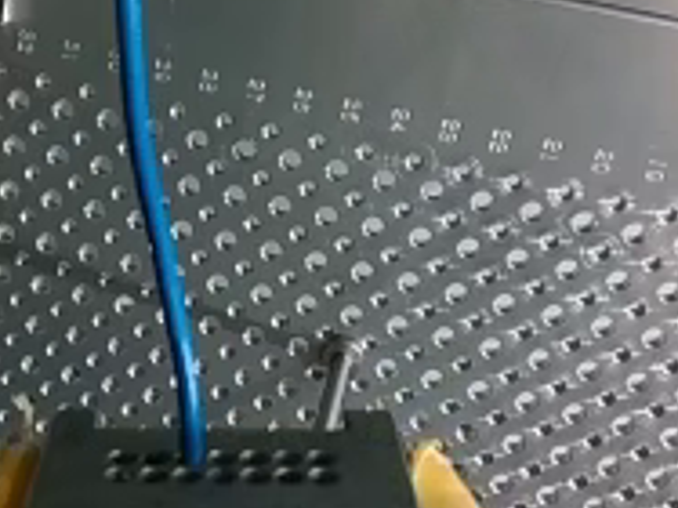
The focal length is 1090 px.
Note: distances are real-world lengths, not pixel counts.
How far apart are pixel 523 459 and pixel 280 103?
18.6 cm

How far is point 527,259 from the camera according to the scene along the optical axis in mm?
461

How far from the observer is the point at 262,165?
0.460 metres

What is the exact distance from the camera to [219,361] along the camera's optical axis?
485 mm

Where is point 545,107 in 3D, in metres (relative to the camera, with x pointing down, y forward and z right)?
(-0.057, 0.445, 0.079)

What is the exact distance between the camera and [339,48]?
1.462 feet

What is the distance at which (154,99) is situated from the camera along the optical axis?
0.457 meters

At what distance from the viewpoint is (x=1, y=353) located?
494 millimetres

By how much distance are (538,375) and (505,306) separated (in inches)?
1.29

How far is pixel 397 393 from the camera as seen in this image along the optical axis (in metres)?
0.482

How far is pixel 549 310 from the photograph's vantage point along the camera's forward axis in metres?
0.467

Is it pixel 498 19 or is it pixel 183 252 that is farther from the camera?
pixel 183 252

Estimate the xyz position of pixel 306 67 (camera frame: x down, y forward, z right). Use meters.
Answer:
(-0.075, 0.448, -0.014)

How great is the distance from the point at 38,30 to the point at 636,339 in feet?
0.913

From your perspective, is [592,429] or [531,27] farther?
[592,429]

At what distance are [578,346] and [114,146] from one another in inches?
8.37

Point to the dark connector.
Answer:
(222, 473)
